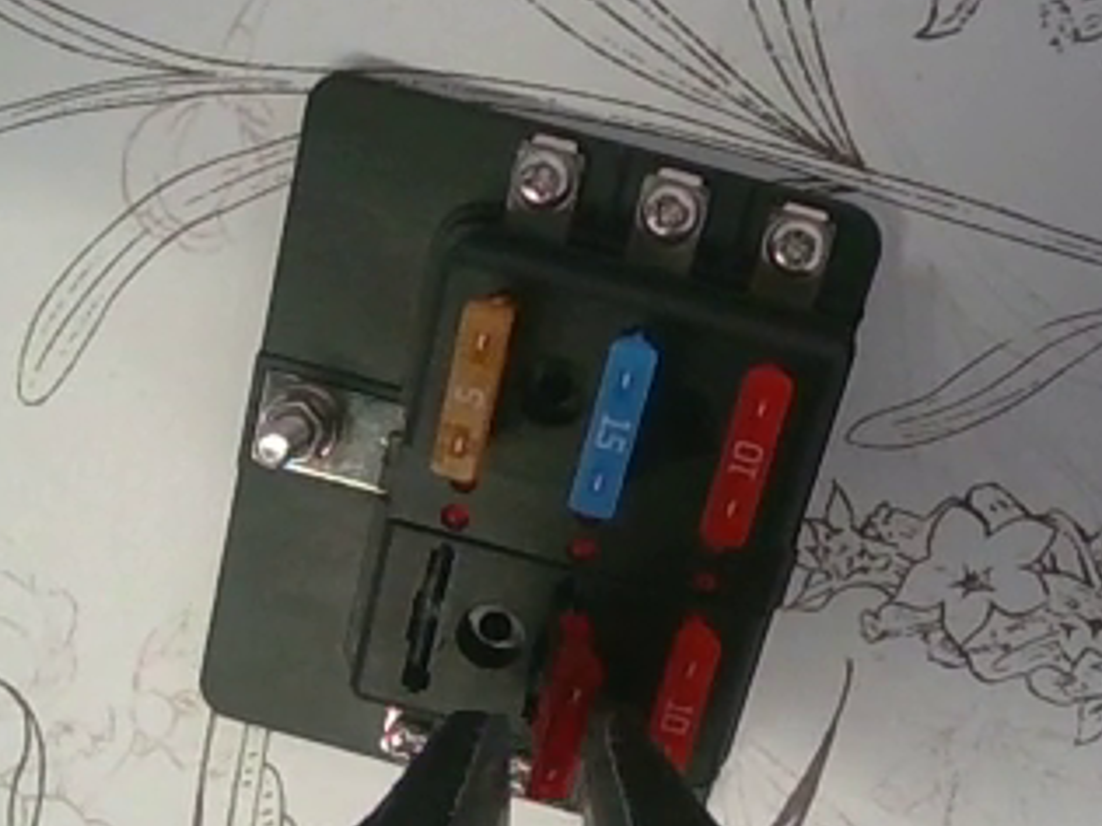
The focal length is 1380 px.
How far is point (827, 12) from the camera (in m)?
0.159
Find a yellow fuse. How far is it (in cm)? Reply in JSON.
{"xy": [488, 320], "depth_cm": 14.5}
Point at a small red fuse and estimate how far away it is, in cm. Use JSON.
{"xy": [767, 390], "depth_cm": 14.7}
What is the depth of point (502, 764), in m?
0.139
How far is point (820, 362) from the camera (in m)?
0.152
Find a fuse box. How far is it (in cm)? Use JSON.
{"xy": [557, 355], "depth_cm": 15.3}
